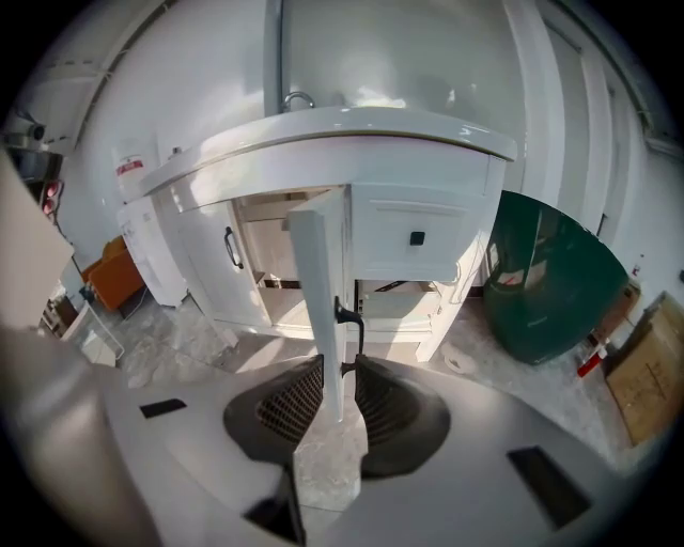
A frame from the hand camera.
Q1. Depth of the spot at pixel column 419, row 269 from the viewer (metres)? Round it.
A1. Its depth is about 0.36 m.

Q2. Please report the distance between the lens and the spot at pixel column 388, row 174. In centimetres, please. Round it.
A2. 26 cm from the camera.

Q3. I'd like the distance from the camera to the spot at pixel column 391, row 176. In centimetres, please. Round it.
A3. Approximately 27 cm.

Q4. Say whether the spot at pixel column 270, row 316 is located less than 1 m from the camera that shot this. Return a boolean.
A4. True

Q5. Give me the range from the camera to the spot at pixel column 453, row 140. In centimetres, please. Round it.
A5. Its depth is about 21 cm.

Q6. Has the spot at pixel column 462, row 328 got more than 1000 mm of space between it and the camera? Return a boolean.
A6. False

